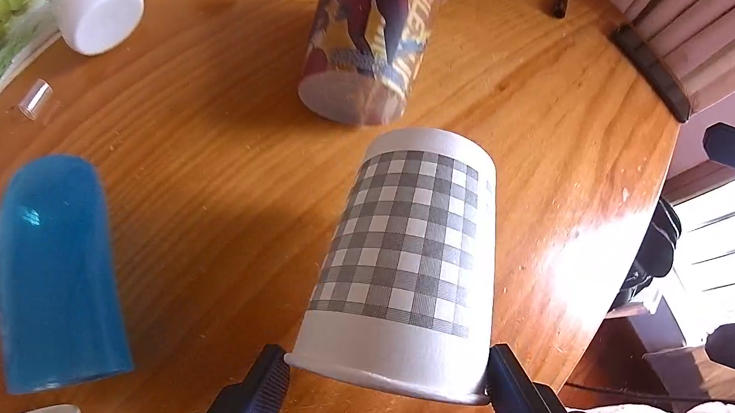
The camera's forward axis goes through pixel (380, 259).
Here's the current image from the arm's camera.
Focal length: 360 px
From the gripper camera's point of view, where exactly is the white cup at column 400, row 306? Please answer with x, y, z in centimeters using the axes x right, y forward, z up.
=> 0.4, 9.0, -1.2
